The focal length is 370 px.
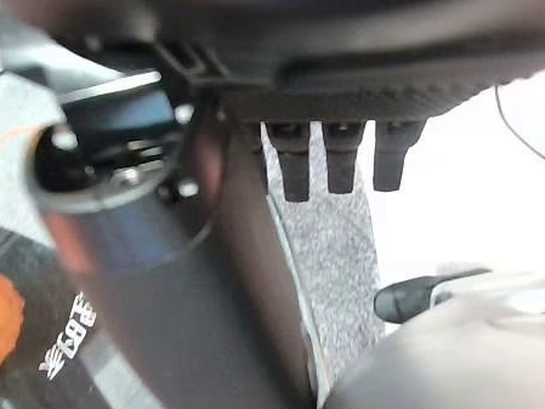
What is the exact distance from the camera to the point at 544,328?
8.3 centimetres

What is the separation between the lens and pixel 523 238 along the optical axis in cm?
54.0

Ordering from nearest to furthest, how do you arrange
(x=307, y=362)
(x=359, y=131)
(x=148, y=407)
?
(x=307, y=362) < (x=359, y=131) < (x=148, y=407)

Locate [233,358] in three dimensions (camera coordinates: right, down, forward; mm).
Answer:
(-7, 26, 62)

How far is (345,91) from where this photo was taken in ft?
0.21

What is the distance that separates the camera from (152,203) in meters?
0.04

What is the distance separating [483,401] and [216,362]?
0.166ft

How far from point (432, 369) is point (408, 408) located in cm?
1.2

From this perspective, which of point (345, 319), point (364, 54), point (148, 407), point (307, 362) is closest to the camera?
point (364, 54)

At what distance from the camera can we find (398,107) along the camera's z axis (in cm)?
6.9

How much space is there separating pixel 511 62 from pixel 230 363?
0.06m

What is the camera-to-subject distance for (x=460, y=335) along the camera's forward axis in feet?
0.28

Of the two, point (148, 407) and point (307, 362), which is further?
point (148, 407)

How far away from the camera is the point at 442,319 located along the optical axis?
9.5 centimetres

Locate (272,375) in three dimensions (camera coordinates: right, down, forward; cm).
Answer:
(0.0, 3.2, 6.8)

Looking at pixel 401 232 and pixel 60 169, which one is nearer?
pixel 60 169

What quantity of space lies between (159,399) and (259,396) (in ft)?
0.06

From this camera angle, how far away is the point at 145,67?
0.167ft

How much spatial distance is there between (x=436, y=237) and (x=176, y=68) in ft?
1.94

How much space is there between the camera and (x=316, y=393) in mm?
83

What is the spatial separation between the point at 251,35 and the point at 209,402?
61 millimetres

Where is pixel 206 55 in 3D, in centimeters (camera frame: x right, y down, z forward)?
(-0.8, -1.9, 5.0)

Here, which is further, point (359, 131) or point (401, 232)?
point (401, 232)
